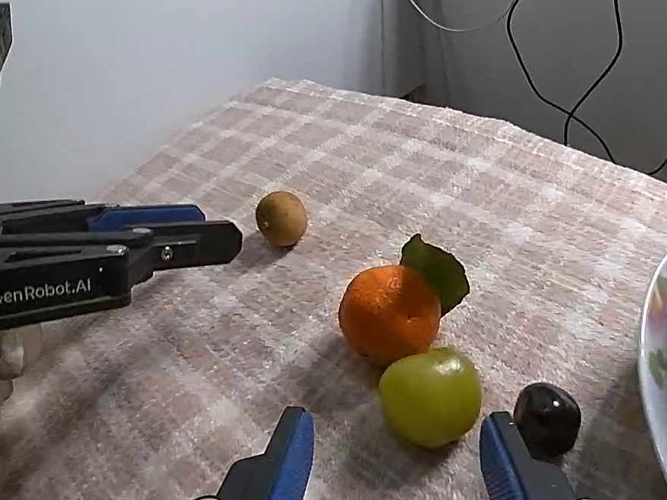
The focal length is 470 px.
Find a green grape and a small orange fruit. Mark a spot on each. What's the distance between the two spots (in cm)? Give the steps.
Green grape: at (432, 391), depth: about 14.4 cm
Small orange fruit: at (390, 312), depth: about 16.0 cm
Difference in the image plane: about 2.8 cm
Depth difference = 16.0 - 14.4 = 1.6 cm
Straight-line distance = sqrt(difference in the image plane^2 + depth difference^2) = sqrt(2.8^2 + 1.6^2) = 3.2 cm
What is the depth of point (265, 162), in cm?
29.5
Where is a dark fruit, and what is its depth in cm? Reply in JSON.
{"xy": [546, 411], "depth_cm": 13.8}
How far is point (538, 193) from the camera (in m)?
0.241
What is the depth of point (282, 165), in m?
0.289
